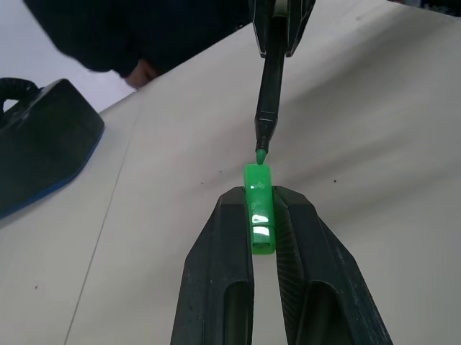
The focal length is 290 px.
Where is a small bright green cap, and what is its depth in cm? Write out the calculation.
Location: (260, 208)
Opposite edges: (256, 164), (263, 253)
Size in pixels = sqrt((263 - 256)**2 + (253 - 164)**2) = 89 px
Actual size ~ 3.1 cm
Depth = focal length * actual size / size in pixels = 290 * 3.1 / 89 = 10.1 cm
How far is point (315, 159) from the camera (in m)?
0.207
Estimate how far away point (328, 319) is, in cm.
6.1
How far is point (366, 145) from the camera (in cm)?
19.3
